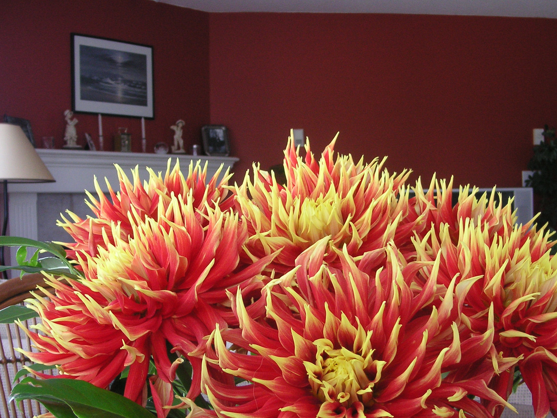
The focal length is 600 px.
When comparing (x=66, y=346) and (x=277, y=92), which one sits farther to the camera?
(x=277, y=92)

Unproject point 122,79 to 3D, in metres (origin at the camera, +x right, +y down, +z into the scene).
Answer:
(-1.31, -1.08, 5.15)

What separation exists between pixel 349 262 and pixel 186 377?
121 mm

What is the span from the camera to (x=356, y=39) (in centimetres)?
575

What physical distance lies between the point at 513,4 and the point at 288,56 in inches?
83.8

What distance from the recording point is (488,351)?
22 cm

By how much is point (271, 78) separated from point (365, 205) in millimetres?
5492

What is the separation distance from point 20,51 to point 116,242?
16.2 feet

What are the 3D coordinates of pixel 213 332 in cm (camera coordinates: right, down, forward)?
(-3, 5, 23)

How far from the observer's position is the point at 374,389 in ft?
0.74

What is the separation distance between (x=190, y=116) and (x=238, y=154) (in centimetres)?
55

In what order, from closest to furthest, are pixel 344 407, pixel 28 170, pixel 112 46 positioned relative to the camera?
pixel 344 407, pixel 28 170, pixel 112 46

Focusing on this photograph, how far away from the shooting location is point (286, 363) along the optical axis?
0.21 metres

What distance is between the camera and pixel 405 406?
202 mm

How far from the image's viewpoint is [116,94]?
5150mm

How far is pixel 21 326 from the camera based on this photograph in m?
0.27

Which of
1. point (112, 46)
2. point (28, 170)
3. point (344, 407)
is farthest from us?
point (112, 46)

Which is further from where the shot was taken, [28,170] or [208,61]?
[208,61]

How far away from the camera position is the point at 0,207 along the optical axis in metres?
4.59

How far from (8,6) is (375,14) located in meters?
3.16

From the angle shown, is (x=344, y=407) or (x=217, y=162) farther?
(x=217, y=162)

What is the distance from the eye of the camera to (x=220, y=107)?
18.6 ft

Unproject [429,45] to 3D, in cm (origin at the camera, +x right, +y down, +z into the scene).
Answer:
(147, -158, 584)
